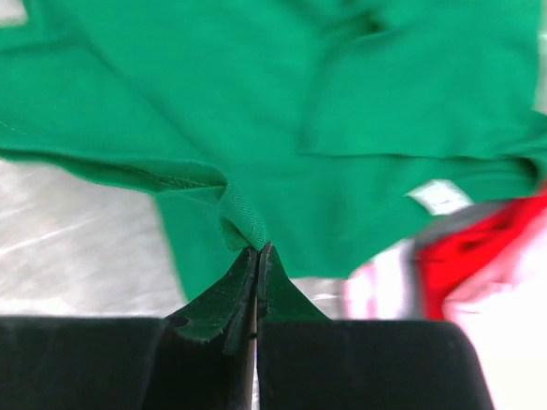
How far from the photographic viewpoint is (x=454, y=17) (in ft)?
0.850

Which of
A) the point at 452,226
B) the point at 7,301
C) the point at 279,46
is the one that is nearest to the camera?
the point at 279,46

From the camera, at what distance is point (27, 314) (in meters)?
0.259

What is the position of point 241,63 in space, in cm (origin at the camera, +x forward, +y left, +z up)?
(22.6, 2.0, 8.7)

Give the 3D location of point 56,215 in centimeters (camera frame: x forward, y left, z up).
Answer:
(23.9, 14.2, -0.7)

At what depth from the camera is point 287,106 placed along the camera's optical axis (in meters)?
0.248

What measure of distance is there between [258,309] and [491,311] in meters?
0.210

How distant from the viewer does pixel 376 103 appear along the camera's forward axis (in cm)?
26.4

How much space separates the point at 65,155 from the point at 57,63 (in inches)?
2.02

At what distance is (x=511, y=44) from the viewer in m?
0.291

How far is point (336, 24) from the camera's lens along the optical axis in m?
0.238

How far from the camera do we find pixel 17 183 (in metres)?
0.224

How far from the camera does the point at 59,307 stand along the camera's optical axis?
0.869 feet

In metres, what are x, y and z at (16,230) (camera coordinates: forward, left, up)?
(0.235, 0.166, -0.016)

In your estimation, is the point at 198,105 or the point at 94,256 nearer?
the point at 198,105

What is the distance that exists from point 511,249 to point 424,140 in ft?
0.329

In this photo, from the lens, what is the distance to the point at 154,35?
20.7 centimetres

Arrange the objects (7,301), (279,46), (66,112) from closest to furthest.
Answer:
1. (66,112)
2. (279,46)
3. (7,301)

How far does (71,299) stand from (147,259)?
0.061 metres

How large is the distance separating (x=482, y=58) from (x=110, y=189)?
0.951ft

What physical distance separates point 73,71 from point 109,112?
0.093 ft

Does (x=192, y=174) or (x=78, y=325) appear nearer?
(x=78, y=325)

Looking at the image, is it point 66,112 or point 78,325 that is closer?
point 78,325
